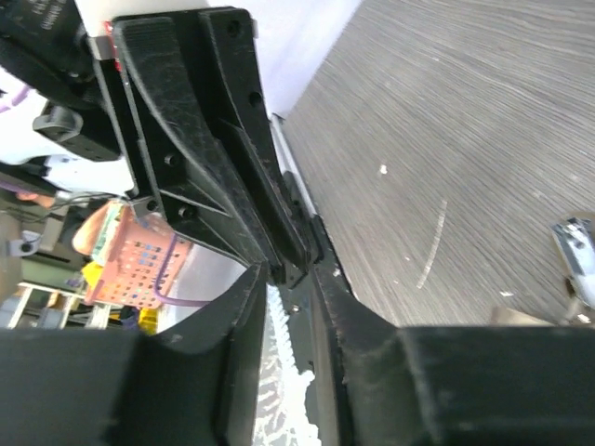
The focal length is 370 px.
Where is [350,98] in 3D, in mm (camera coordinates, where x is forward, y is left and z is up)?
(501, -80, 176)

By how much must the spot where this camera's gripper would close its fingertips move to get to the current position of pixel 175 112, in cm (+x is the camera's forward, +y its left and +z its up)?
(0.1, 4.6, 6.5)

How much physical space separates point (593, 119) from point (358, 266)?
0.719 ft

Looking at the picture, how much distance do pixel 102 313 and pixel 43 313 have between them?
477 millimetres

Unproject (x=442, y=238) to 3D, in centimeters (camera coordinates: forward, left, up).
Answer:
(30.1, -12.4, -0.9)

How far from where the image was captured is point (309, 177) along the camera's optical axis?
1.722 ft

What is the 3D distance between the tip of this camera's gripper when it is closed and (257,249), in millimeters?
15

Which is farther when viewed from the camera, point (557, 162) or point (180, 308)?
point (180, 308)

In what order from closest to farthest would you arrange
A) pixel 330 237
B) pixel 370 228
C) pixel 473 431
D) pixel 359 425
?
pixel 473 431 → pixel 359 425 → pixel 370 228 → pixel 330 237

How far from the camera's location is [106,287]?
2.795 ft

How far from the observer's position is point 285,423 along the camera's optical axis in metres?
0.381

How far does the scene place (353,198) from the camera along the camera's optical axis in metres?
0.419

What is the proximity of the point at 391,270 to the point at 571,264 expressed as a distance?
14.9 centimetres

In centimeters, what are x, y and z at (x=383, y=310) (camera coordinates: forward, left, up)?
(32.7, -8.2, -7.5)

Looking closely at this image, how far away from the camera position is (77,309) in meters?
3.473

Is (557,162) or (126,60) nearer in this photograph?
(126,60)

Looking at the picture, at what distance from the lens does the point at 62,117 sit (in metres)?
0.262

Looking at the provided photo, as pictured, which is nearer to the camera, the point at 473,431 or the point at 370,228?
the point at 473,431

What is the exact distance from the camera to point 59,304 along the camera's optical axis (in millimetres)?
3334

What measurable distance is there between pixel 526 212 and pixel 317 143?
33.5 cm

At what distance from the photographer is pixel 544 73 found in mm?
273

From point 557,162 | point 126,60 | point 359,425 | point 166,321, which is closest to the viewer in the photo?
point 359,425

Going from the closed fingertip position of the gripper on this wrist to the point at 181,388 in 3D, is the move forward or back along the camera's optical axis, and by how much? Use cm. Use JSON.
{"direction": "back", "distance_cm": 9.7}

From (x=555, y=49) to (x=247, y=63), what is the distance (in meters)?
0.248

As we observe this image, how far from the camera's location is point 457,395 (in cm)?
3.6

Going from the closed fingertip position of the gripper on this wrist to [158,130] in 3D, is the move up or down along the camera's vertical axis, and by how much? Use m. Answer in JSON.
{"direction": "up", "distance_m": 0.063}

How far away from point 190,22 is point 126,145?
67 mm
